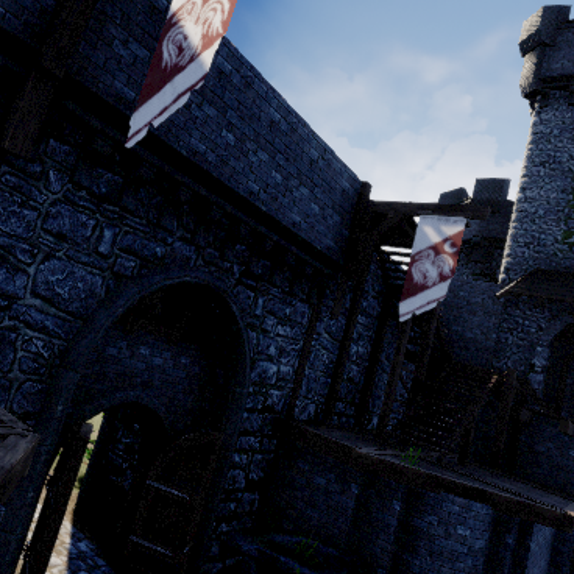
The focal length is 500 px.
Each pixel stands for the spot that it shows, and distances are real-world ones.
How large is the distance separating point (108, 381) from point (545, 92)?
2242cm

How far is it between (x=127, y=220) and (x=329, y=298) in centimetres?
792

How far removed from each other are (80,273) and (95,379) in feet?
9.08

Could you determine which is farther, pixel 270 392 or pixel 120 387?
pixel 270 392

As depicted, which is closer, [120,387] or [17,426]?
[17,426]

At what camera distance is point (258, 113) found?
10.3 meters

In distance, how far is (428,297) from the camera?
42.0 feet

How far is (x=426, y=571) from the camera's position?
12.4 m

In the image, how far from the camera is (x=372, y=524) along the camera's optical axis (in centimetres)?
1269

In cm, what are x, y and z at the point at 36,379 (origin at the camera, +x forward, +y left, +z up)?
(746, 397, -145)

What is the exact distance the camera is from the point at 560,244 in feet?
71.2

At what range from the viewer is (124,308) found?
8.41 meters

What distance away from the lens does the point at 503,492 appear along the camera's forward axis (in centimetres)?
1391

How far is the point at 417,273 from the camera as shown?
13084mm

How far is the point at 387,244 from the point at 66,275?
11011 mm

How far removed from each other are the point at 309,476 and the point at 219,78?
986 centimetres

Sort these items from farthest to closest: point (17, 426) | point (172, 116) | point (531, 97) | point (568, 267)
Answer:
point (531, 97)
point (568, 267)
point (172, 116)
point (17, 426)

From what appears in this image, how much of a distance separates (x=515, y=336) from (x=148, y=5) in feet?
62.4

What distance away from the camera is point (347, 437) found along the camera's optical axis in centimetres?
1435

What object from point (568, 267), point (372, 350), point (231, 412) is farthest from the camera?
point (568, 267)

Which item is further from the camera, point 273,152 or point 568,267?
point 568,267

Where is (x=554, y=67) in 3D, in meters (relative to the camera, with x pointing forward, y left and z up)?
(23.11, -11.30, 9.63)

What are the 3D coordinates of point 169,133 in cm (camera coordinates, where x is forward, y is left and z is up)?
(829, 208, 270)
